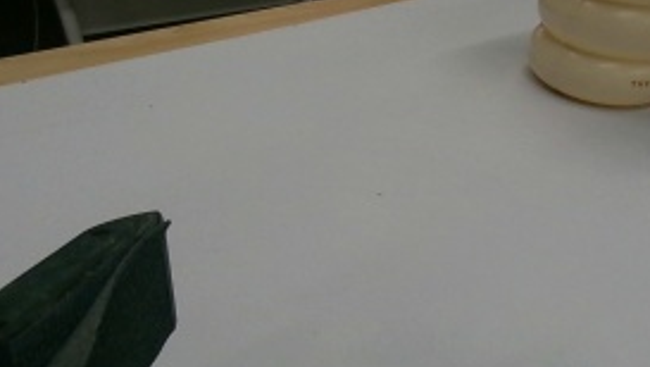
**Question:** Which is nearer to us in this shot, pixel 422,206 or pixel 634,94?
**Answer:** The closer one is pixel 422,206.

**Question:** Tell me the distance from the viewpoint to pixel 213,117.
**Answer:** Approximately 31.7 centimetres.

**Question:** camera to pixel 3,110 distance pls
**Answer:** Around 32.4 centimetres.

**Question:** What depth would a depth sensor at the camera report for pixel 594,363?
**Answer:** Estimated at 17.6 centimetres.

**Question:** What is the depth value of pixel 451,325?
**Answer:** I'd say 19.2 centimetres.

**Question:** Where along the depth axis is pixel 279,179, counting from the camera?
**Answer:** That's 26.7 centimetres.

